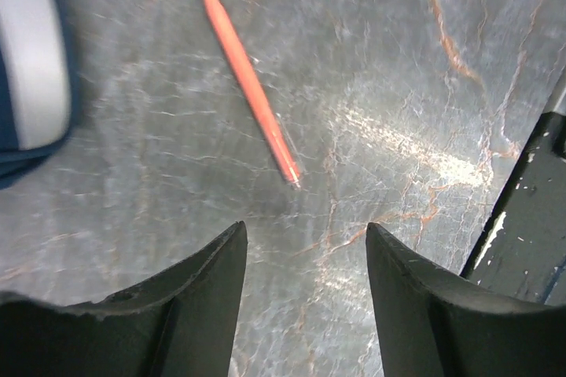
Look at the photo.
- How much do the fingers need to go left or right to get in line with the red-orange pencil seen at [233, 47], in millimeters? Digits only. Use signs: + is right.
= -47
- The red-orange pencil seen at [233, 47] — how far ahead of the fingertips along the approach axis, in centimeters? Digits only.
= 12.5
